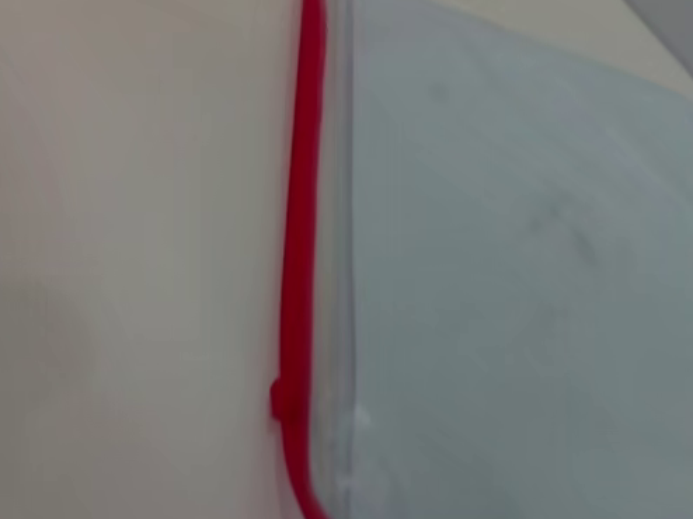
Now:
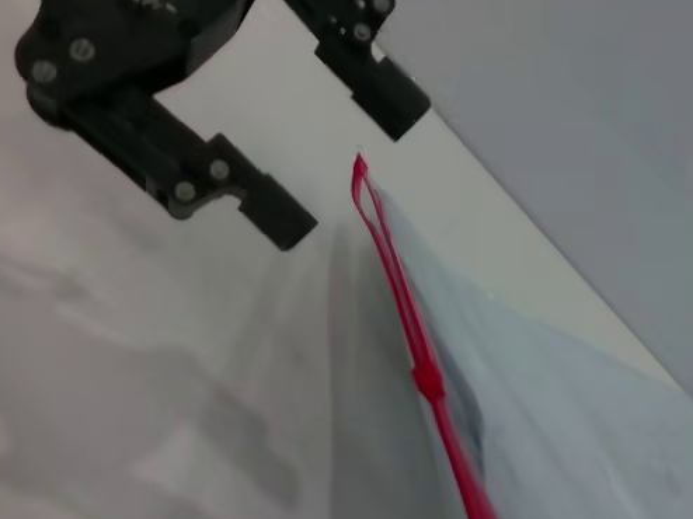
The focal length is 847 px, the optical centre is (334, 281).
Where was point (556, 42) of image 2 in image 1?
out of view
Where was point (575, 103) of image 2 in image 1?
out of view
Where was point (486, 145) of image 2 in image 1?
out of view
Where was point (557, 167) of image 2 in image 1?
out of view
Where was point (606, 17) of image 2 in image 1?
out of view
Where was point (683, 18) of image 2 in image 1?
out of view
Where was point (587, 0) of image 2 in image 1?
out of view
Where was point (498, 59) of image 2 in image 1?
out of view
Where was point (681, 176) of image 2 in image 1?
out of view
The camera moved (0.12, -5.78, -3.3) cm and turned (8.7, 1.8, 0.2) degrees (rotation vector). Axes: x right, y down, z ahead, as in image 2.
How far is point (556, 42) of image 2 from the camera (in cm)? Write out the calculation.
In image 1: out of view, so can't triangulate
Estimated depth ≈ 49.1 cm
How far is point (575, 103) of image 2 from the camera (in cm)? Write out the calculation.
In image 1: out of view, so can't triangulate
Estimated depth ≈ 48.8 cm
